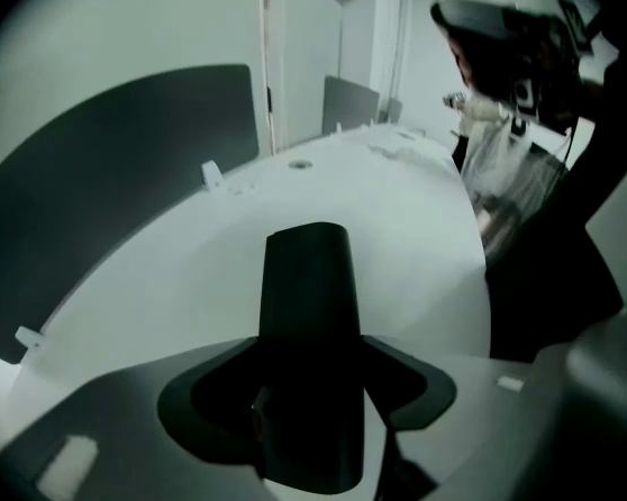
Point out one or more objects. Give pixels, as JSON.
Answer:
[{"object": "case", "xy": [309, 309]}]

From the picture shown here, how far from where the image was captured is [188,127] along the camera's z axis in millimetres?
242

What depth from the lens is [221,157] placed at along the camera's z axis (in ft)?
1.118

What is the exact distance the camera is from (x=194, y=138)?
266 mm

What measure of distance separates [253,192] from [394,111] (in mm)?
2229

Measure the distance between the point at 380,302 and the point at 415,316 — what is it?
1.90 inches

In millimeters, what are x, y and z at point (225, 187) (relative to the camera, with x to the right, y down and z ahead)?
(-203, -149, 357)

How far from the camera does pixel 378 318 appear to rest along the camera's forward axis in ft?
0.593

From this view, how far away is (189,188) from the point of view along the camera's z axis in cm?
30.7

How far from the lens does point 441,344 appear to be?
0.518 feet

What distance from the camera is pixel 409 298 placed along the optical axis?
20.0 cm

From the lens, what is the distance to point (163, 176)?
0.811ft

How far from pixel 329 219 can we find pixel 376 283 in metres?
0.138

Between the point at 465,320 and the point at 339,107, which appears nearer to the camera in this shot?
the point at 465,320

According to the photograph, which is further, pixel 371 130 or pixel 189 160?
pixel 371 130

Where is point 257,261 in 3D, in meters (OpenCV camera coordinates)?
(-0.077, 0.015, 0.229)

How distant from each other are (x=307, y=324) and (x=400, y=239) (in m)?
0.238
